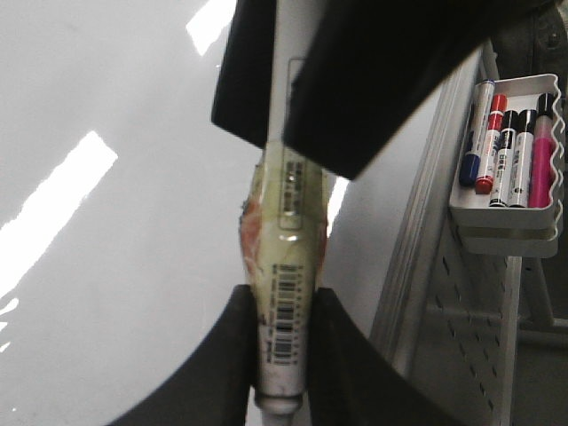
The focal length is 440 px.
> i need the depth for the surface at (398,366)
177 millimetres.
> Give the depth of the surface at (59,198) relative to the camera.
175 millimetres.
> Camera-to-surface at (159,227) range?
182 millimetres.
> Which of the surface at (154,210) and the surface at (230,354) is at the front, depth-wise?
The surface at (230,354).
> Which object, the surface at (376,224) or the surface at (199,222), has more distance to the camera?
The surface at (376,224).
> The surface at (154,210) and the surface at (230,354): distance?
116 millimetres.
